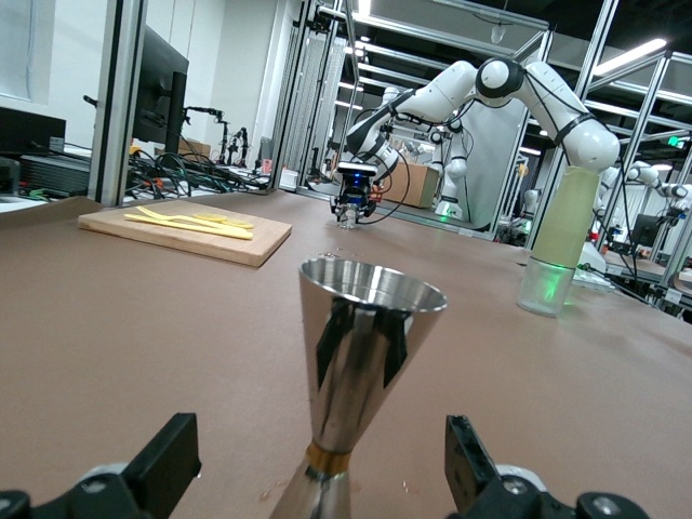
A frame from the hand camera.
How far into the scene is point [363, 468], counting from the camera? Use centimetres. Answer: 22.0 cm
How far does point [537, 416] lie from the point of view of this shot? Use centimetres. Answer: 32.3 cm
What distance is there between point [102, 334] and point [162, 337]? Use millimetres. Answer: 40 mm
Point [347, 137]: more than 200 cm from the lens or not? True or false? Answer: false
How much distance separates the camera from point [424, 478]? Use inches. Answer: 8.8 in
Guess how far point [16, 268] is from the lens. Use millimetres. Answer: 367 mm
